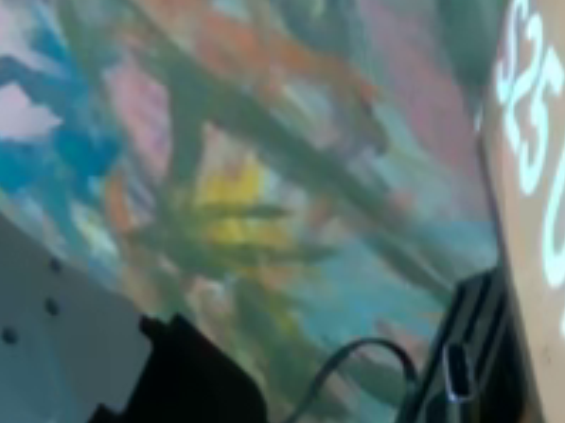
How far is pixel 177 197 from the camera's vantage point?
1.29m

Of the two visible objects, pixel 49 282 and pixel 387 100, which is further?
pixel 387 100

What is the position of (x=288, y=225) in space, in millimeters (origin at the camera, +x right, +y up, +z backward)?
(12, -18, -1223)

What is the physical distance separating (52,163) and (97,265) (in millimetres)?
221

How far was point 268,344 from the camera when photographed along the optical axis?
146.9 centimetres

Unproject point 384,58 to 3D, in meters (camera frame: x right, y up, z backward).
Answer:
(0.106, 0.156, -0.935)

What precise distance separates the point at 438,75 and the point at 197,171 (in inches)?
16.33

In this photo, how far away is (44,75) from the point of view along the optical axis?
4.014ft

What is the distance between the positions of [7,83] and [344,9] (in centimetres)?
54.8

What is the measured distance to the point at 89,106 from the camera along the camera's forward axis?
1.23m

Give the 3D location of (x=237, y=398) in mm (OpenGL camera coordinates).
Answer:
(-15, -68, -340)

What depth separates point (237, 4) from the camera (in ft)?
3.22

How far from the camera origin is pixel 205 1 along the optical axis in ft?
3.28

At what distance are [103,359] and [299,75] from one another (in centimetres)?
73.1

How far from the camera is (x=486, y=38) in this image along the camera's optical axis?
2.804 ft

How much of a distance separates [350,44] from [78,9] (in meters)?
0.34

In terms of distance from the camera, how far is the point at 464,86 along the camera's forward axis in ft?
2.99

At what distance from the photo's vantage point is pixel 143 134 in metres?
1.22

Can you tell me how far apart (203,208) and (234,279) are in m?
0.14
